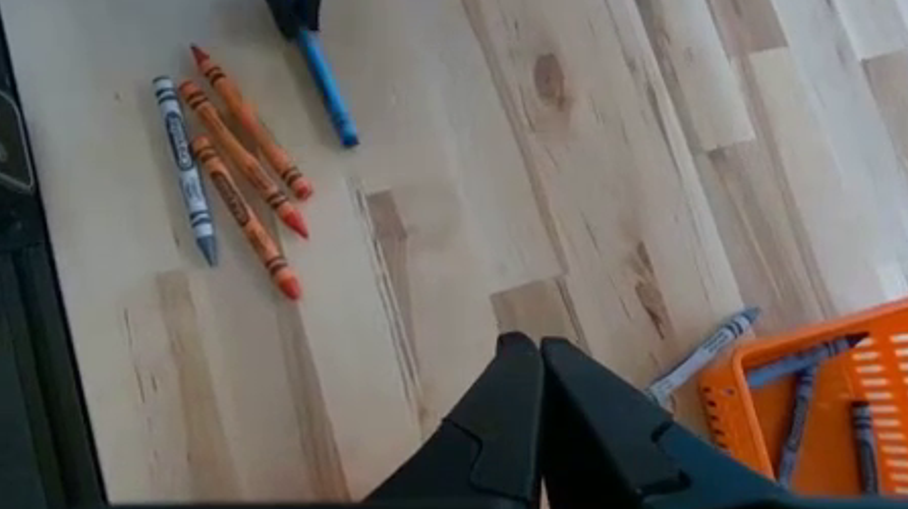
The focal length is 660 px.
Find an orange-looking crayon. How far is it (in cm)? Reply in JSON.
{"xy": [200, 147], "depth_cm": 30.2}
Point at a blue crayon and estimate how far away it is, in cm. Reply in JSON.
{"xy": [310, 45], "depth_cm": 32.4}
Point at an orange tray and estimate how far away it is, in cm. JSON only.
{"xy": [898, 373], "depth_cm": 32.8}
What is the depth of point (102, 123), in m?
0.303
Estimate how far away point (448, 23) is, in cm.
34.9
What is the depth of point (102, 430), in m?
0.279
